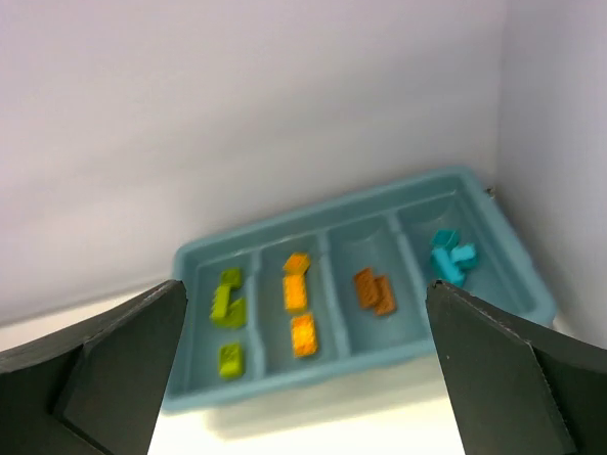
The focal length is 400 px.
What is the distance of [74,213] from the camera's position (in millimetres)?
678

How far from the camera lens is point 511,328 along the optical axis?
0.303 ft

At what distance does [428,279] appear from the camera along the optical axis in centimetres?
59.3

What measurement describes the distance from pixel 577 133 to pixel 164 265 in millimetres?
694

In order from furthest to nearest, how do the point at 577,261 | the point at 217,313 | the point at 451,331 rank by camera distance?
the point at 217,313 → the point at 577,261 → the point at 451,331

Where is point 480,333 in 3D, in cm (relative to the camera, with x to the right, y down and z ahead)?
(4.5, 2.7, 10.2)

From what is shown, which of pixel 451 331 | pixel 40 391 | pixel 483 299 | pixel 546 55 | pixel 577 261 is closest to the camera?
pixel 40 391

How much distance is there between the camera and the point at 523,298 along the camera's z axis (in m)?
0.488

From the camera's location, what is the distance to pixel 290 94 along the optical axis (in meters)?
0.563

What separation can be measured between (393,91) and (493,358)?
0.532 metres

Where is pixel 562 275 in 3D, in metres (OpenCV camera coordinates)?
(0.349, 0.065, 0.537)

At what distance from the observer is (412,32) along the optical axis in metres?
0.512

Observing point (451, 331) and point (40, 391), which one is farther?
point (451, 331)

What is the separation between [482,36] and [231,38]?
32.3cm

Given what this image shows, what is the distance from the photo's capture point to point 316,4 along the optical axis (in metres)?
0.482

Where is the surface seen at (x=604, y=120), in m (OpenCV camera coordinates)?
(0.286, -0.102, 0.380)

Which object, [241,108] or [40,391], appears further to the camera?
[241,108]

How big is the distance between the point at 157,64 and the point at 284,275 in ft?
1.239

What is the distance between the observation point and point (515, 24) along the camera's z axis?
49.0cm

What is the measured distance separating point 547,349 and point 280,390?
45.0 cm

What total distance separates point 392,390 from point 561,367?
1.661 ft

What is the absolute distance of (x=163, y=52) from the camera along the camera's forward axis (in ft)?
1.667

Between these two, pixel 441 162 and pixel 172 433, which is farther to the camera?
pixel 441 162
